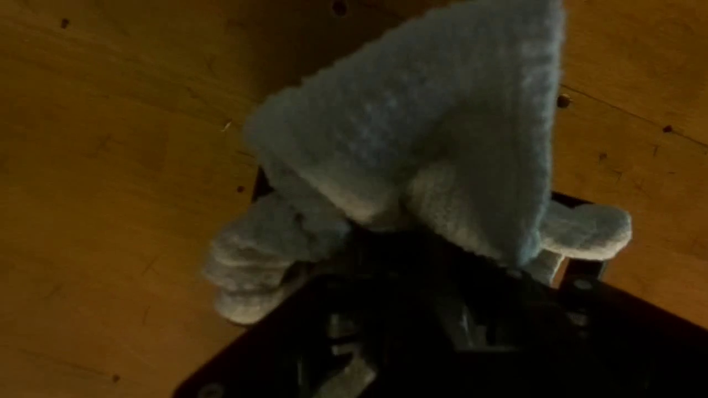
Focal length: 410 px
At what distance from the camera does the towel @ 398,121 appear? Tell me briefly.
I'd estimate 10.7 cm.
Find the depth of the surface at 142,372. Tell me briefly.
Estimated at 29.8 cm.
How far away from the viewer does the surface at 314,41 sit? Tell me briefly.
Roughly 25.7 cm from the viewpoint.
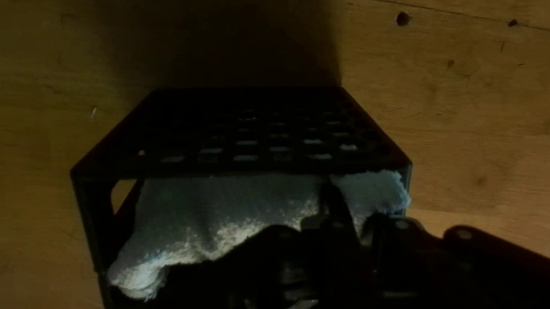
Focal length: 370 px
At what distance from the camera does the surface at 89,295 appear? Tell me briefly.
I'd estimate 33.7 cm.
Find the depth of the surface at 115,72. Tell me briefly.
Estimated at 25.8 cm.
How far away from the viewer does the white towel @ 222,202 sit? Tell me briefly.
Roughly 16.1 cm from the viewpoint.
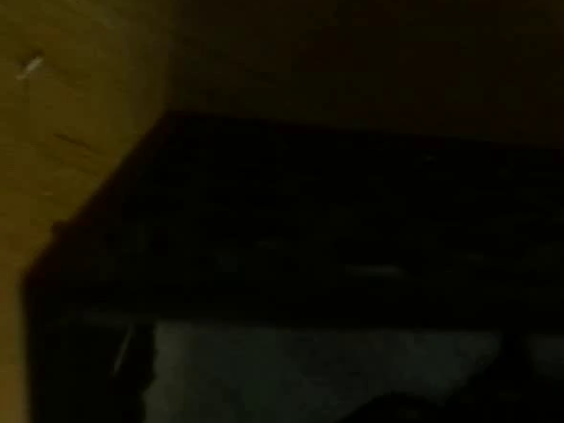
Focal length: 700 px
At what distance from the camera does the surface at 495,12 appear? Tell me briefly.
I'd estimate 19.5 cm.
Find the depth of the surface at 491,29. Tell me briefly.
Estimated at 19.6 cm.
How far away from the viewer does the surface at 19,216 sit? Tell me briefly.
Roughly 20.4 cm from the viewpoint.
